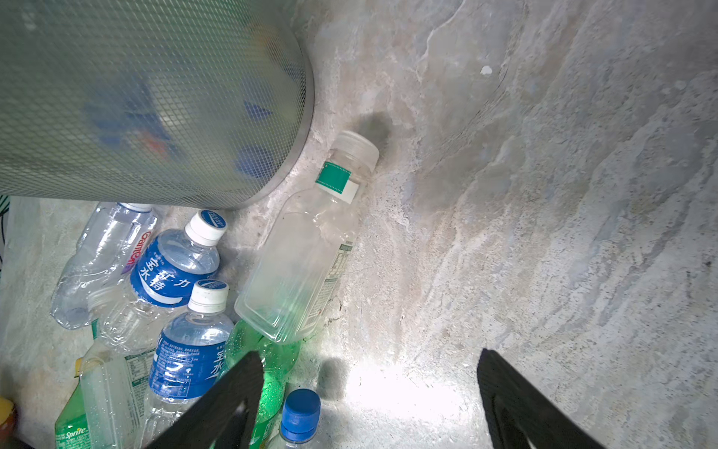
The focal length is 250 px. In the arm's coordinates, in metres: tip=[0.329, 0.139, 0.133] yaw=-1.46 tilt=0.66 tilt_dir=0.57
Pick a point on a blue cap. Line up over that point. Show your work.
Blue cap: pixel (303, 404)
Where the gripper would land: (415, 300)
Error right in the picture ≈ -0.088 m
Error up in the picture ≈ -0.076 m
Picture right, in the arm's axes = (cos(yaw), sin(yaw)) = (cos(-1.46), sin(-1.46)) = (0.111, -0.994)
Picture up, in the arm's axes = (-sin(yaw), cos(yaw)) = (0.994, 0.111)
Move = error right · picture right + error up · picture up = -0.088 · (0.111, -0.994) + (-0.076) · (0.994, 0.111) = (-0.085, 0.079) m
Target = tip + move = (0.329, 0.139) + (-0.085, 0.079) = (0.244, 0.218) m
Distance to move = √((-0.085)² + 0.079²) = 0.116 m
Lined up to begin with (within 0.02 m)? 0.116 ≥ 0.02, so no
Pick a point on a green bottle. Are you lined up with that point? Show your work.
Green bottle: pixel (278, 356)
Where the gripper would land: (415, 300)
Error right in the picture ≈ -0.107 m
Error up in the picture ≈ -0.040 m
Picture right, in the arm's axes = (cos(yaw), sin(yaw)) = (cos(-1.46), sin(-1.46)) = (0.111, -0.994)
Picture up, in the arm's axes = (-sin(yaw), cos(yaw)) = (0.994, 0.111)
Move = error right · picture right + error up · picture up = -0.107 · (0.111, -0.994) + (-0.040) · (0.994, 0.111) = (-0.052, 0.102) m
Target = tip + move = (0.329, 0.139) + (-0.052, 0.102) = (0.277, 0.241) m
Distance to move = √((-0.052)² + 0.102²) = 0.114 m
Lined up (within 0.02 m)? 0.114 ≥ 0.02, so no
